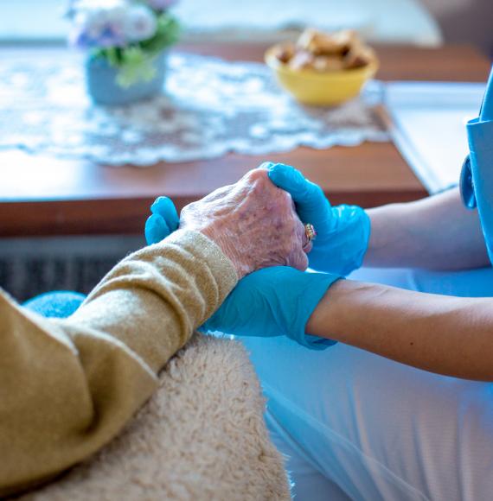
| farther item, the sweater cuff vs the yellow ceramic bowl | the yellow ceramic bowl |
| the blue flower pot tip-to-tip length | 0.4 ft |
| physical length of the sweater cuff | 0.3 ft |
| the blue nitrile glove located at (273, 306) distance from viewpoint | 3.4 ft |
